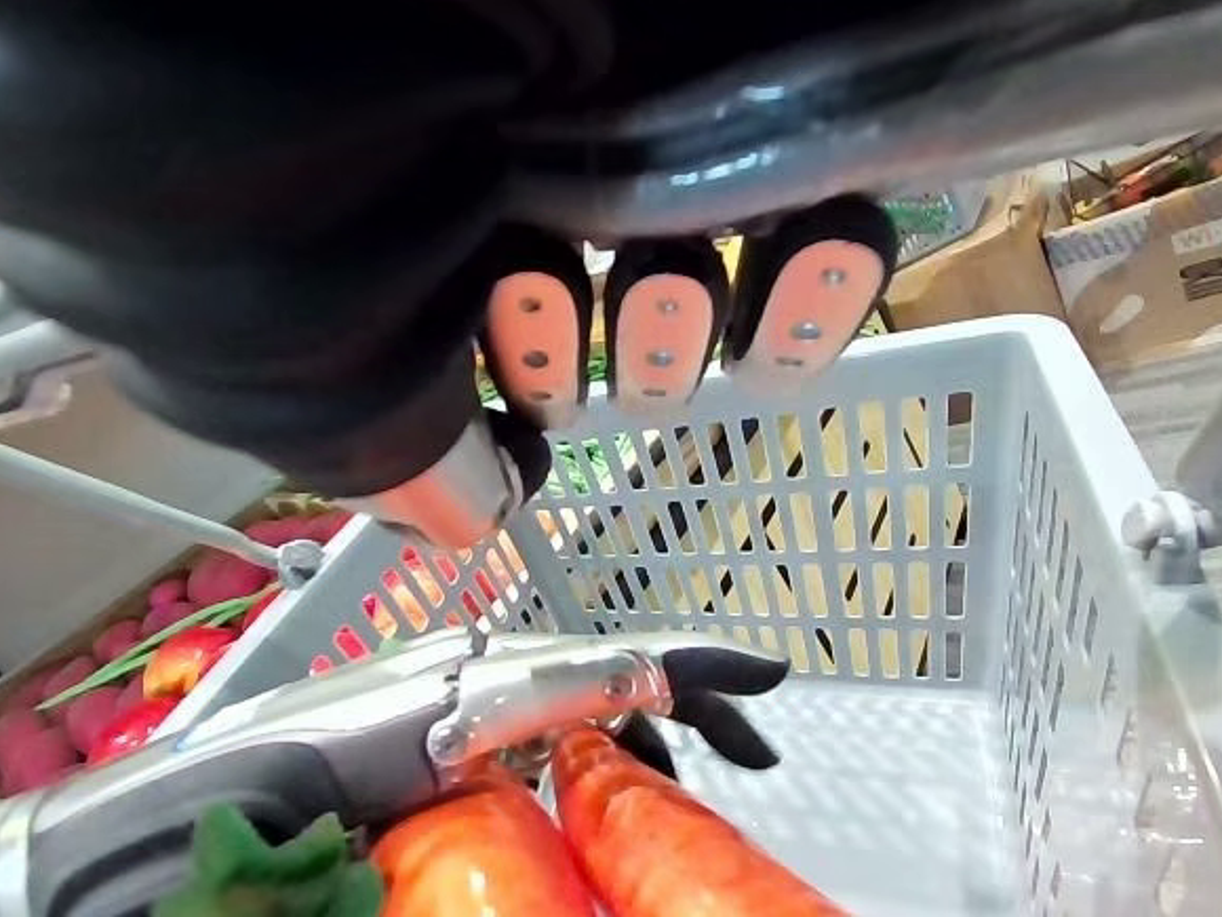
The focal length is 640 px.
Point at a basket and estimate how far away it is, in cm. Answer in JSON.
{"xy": [947, 610], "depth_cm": 28.2}
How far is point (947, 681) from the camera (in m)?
0.298
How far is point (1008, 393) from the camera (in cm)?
22.9
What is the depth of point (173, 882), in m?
0.108
